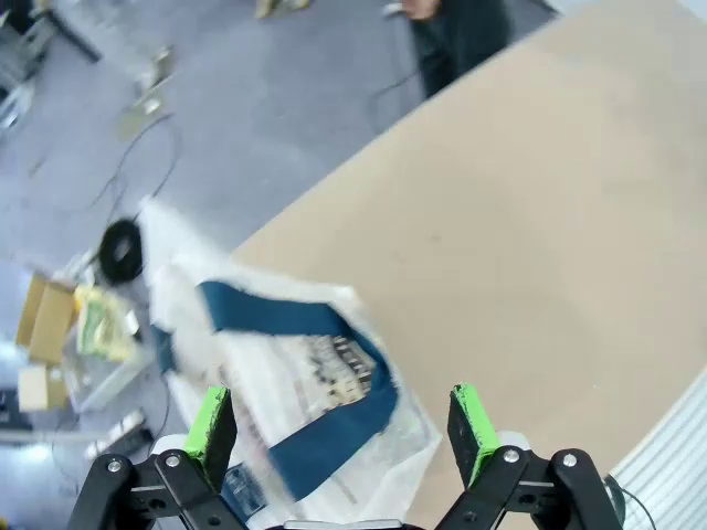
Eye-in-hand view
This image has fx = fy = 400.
[INFO] camera depth of the surface at (392, 307): 0.53 m.
[INFO] the surface at (281, 31) distance from viewpoint: 2.02 m.
[INFO] the surface at (370, 113) depth value: 1.71 m.
[INFO] est. distance the surface at (281, 31) to the surface at (136, 209): 1.31 m.
[INFO] camera-to-surface at (667, 140) distance: 0.47 m.
[INFO] farthest of the surface at (381, 118) and the surface at (351, 222): The surface at (381, 118).
[INFO] the surface at (136, 209) observed depth: 1.99 m.
